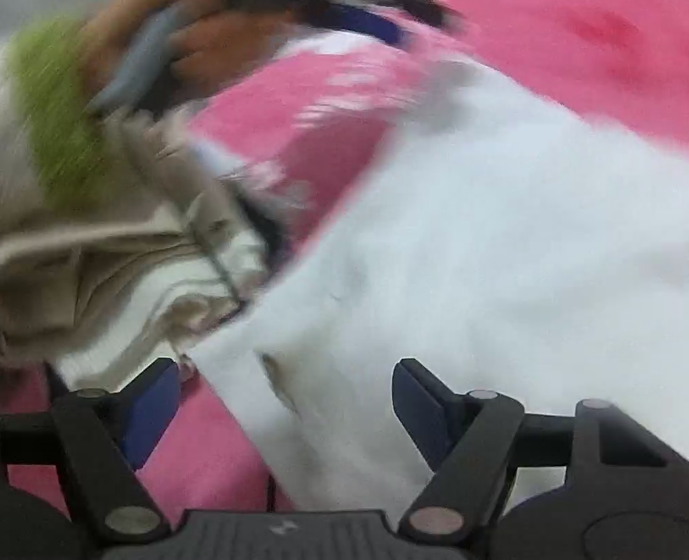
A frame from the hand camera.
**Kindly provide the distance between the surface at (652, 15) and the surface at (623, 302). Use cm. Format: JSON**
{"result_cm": 32.8}

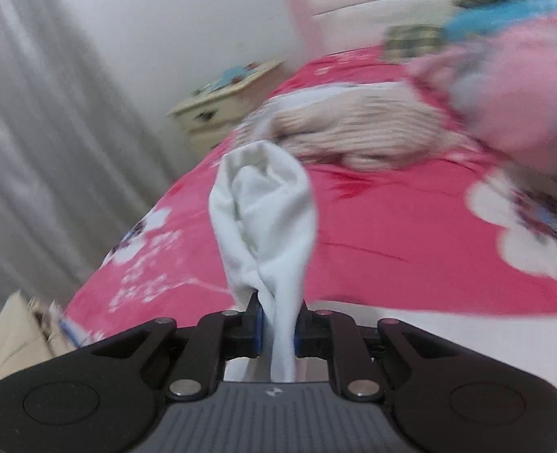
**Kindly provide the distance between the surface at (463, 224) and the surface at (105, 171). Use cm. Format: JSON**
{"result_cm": 139.2}

